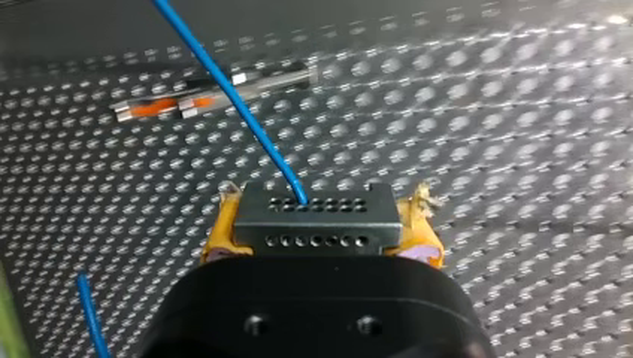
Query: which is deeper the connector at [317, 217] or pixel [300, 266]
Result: The connector at [317, 217]
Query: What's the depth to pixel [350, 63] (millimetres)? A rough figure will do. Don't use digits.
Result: Two hundred ninety-seven millimetres
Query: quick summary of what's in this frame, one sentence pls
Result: A gripper with yellowish fingers holds a dark block with rows of holes, with a blue wire running into it, above a dimpled metal surface where another blue wire and some clear and orange parts are also visible.
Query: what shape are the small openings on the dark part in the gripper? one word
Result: Round
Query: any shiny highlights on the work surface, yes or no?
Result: Yes
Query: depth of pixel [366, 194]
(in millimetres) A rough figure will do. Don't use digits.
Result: One hundred twenty-six millimetres
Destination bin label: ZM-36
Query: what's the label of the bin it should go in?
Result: It should go in the bin labelled ZM-36.
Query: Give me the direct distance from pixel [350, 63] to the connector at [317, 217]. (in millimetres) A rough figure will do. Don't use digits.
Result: Two hundred three millimetres
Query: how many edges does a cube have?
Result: A cube has 12 edges.
